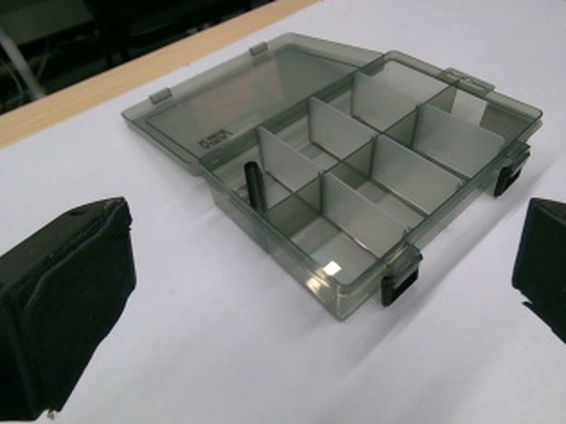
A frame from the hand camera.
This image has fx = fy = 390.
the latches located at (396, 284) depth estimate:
7.9 in
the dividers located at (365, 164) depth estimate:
10.3 in
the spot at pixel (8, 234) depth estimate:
10.8 in
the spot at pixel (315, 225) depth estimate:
10.1 in
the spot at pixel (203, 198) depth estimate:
11.2 in
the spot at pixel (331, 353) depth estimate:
8.0 in
